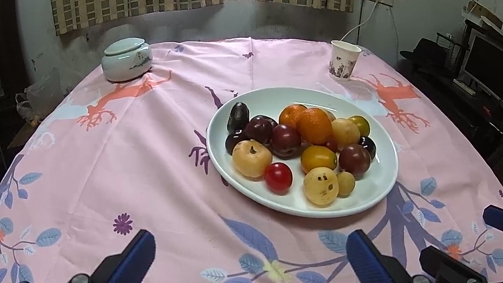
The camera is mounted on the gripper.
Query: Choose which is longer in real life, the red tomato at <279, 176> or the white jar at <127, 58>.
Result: the white jar
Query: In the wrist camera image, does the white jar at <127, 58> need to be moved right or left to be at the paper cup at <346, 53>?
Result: right
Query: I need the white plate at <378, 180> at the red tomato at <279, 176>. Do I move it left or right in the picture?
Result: left
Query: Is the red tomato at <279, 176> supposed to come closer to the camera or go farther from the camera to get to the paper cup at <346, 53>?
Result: farther
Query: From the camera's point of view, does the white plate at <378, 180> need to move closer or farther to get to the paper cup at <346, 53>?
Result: farther
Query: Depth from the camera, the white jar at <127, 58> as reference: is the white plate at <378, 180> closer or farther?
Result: closer
